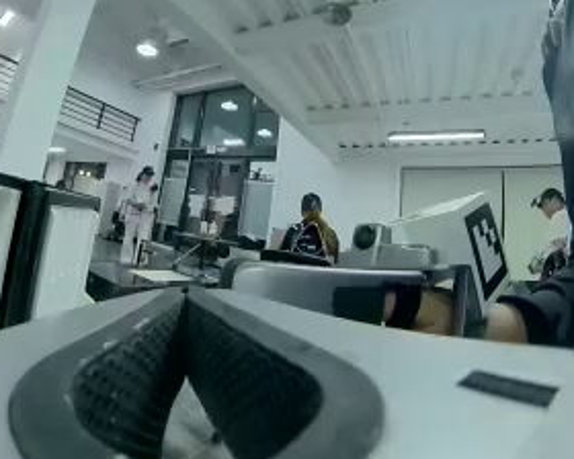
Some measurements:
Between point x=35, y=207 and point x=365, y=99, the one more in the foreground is point x=35, y=207.
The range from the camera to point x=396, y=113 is 13 ft.
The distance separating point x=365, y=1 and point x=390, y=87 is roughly 5 ft.
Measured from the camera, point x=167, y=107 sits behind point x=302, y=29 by 7 ft.
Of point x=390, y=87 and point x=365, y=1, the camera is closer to point x=365, y=1.
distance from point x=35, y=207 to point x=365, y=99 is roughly 13 ft
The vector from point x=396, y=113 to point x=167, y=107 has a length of 11 ft.
